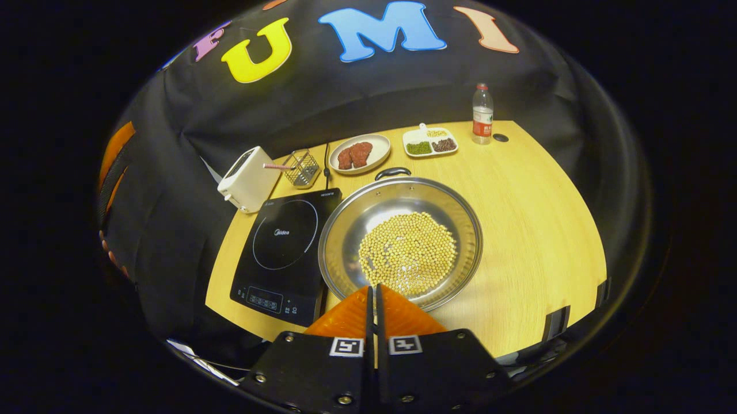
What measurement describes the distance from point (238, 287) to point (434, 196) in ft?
1.636

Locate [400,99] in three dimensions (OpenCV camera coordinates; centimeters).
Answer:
(10.5, -43.4, 51.5)

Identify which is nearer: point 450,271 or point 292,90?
point 450,271

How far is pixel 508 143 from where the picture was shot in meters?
0.427

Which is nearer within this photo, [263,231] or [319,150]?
[263,231]

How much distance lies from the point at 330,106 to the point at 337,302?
26.44 inches

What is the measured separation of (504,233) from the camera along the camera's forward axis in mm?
296

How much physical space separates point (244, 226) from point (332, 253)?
0.435 metres

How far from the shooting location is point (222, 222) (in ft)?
2.747

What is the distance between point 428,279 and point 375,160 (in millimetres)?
414

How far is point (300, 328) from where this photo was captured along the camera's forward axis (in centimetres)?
27.8

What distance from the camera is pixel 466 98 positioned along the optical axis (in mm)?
459

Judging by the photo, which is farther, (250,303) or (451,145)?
(451,145)

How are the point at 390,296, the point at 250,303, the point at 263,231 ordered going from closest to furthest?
the point at 390,296, the point at 250,303, the point at 263,231

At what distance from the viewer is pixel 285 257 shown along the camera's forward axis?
1.153 feet

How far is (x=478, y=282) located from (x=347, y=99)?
0.688 meters

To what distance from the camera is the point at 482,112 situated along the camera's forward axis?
1.210ft

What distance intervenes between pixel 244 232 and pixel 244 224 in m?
0.044

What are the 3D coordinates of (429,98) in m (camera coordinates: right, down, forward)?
(0.206, -0.439, 0.495)

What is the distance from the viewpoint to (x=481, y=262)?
0.921ft

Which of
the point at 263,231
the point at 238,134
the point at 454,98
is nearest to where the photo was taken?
the point at 263,231

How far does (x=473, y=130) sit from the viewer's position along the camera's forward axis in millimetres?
442

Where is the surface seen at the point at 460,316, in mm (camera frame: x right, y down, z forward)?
(153, 199, 234)
